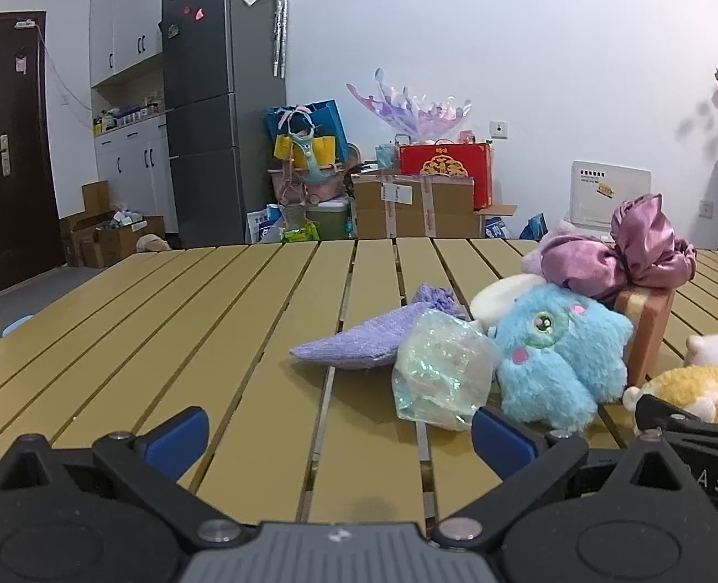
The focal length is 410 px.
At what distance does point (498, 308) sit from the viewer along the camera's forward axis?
0.288 meters

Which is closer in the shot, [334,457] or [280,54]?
[334,457]

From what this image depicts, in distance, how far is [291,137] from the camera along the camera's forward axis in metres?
1.962

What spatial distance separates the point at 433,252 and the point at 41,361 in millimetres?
511

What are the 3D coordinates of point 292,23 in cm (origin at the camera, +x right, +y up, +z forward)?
(-39.6, 167.3, 215.4)

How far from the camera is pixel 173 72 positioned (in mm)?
1959

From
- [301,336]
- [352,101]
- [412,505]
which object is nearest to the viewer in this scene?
[412,505]

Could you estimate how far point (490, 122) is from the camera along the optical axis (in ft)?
6.392

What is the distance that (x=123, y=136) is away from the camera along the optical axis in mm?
2647

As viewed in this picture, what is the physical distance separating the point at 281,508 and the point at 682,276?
279 mm

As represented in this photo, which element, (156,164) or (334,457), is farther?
(156,164)

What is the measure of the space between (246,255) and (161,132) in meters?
2.437

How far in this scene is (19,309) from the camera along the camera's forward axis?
75.23 inches

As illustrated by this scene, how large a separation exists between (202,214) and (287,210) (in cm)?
51.2

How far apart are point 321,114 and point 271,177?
0.452 meters

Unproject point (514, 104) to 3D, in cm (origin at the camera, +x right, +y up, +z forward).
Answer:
(80.5, 96.6, 186.3)

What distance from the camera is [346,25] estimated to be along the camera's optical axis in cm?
204.1

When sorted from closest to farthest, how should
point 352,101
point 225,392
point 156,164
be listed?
point 225,392 < point 352,101 < point 156,164

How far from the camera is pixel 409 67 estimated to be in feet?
6.594

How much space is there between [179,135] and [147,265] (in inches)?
72.58

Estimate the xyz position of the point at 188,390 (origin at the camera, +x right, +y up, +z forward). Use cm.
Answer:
(-12.3, -7.1, 27.3)

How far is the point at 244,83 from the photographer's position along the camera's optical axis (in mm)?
1961

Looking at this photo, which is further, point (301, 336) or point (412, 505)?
point (301, 336)
